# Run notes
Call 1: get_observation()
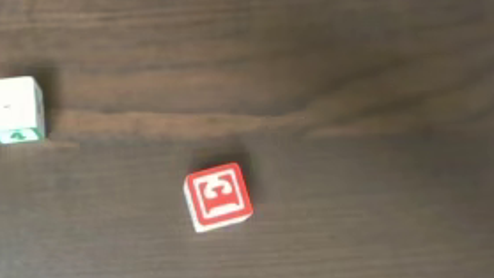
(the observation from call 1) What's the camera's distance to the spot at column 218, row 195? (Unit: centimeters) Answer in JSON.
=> {"answer_cm": 31.2}
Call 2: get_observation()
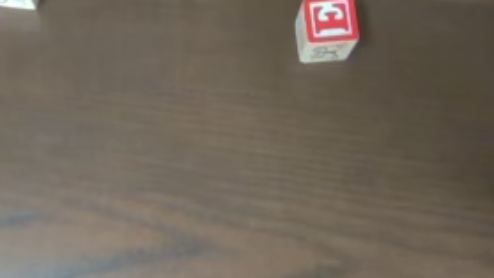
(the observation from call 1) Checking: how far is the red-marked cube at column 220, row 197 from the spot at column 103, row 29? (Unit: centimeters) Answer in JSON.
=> {"answer_cm": 13.5}
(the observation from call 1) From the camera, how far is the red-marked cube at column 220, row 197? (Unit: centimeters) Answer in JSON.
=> {"answer_cm": 31.2}
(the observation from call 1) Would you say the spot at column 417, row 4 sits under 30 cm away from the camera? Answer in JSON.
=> {"answer": false}
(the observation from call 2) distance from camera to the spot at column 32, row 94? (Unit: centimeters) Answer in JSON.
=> {"answer_cm": 36.8}
